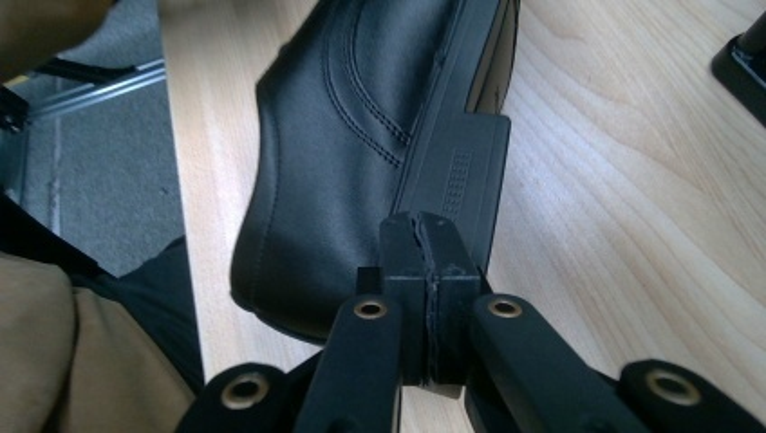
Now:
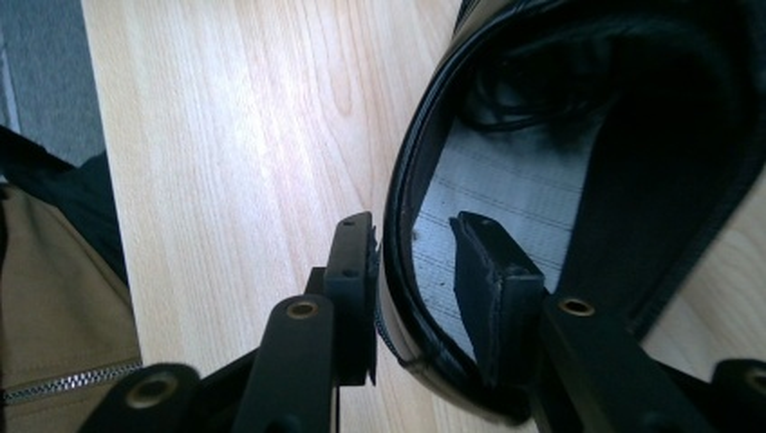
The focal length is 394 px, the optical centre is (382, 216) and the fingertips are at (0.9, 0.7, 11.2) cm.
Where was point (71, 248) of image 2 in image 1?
[133, 337]
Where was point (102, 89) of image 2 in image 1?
[184, 180]
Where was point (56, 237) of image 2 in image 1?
[120, 327]
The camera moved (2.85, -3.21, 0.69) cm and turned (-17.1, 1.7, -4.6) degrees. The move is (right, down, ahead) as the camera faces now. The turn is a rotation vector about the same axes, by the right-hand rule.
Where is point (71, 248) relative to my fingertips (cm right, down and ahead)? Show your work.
Match in image 1: (133, 337)
Lens distortion: small
With the camera's turn undone = (133, 337) rotated by (17.1, -1.7, 4.6) degrees = (122, 197)
Disparity in x = 122 − 71 = 51 px
Pixels from centre = 122 − 382 = -260 px
Depth = (focal length × move right − pixels from centre × move ahead) / disparity = (394 × 2.85 − (-260) × 0.69) / 51 = (1122.9 − (-179.4)) / 51 = 1302.3 / 51 = 25.5 cm
Right of the camera ≈ -20.4 cm
Down from the camera ≈ 2.1 cm
Offset = (right, down, depth) − fingertips = (-20.4, 2.1, 25.5) − (0.9, 0.7, 11.2) = (-21.3, 1.4, 14.3) cm
Between the fingers? no
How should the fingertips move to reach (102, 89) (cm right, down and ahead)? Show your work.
Match in image 1: (184, 180)
Lens distortion: small
With the camera's turn undone = (184, 180) rotated by (17.1, -1.7, 4.6) degrees = (161, 34)
Disparity in x = 161 − 102 = 59 px
Pixels from centre = 161 − 382 = -221 px
Depth = (focal length × move right − pixels from centre × move ahead) / disparity = (394 × 2.85 − (-221) × 0.69) / 59 = (1122.9 − (-152.49)) / 59 = 1275.39 / 59 = 21.6 cm
Right of the camera ≈ -15.6 cm
Down from the camera ≈ -7.0 cm
Offset = (right, down, depth) − fingertips = (-15.6, -7.0, 21.6) − (0.9, 0.7, 11.2) = (-16.5, -7.7, 10.4) cm
Between the fingers? no
